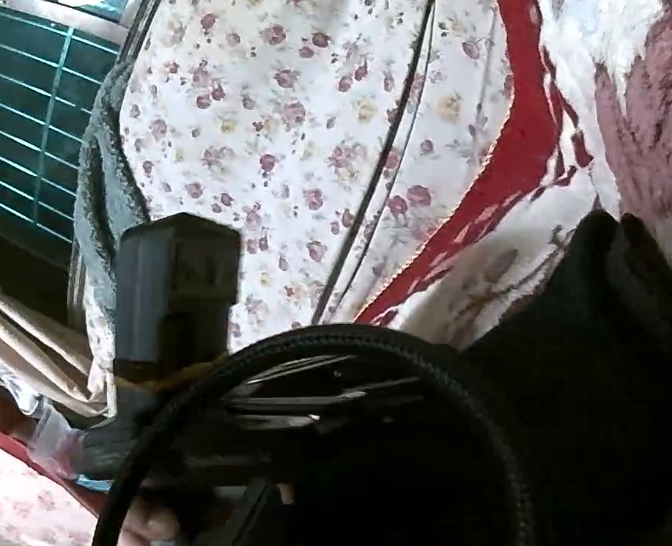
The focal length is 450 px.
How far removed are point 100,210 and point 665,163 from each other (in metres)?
0.836

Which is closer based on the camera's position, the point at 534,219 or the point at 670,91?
the point at 670,91

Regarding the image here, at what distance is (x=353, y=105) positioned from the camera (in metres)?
0.481

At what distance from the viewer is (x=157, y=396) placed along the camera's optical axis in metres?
0.164

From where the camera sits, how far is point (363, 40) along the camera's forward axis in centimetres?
46.8

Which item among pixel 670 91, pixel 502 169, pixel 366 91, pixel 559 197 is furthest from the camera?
pixel 366 91

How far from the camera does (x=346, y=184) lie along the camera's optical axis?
0.500 meters

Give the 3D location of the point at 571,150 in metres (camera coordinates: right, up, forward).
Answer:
(0.147, 0.087, 0.258)

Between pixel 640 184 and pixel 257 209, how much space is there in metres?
0.532

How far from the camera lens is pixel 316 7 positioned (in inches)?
19.12

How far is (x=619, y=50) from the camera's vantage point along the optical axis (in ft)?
0.372

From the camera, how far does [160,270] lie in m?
0.165

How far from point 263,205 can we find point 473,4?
0.366 metres

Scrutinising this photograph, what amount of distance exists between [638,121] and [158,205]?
0.714 metres

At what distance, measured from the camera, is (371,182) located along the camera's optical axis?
476 millimetres

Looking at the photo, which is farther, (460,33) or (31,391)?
(31,391)

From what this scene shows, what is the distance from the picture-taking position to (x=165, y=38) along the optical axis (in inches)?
22.91

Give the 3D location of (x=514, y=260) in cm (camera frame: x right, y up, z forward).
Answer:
(9.9, 0.9, 24.0)

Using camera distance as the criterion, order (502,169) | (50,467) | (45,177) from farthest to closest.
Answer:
(45,177) → (50,467) → (502,169)

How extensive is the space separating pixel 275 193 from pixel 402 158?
19.8cm

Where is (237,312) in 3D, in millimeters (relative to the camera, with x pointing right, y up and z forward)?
(-150, -56, 674)

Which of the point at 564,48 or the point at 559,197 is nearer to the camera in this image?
the point at 564,48

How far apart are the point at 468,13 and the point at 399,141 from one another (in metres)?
0.152
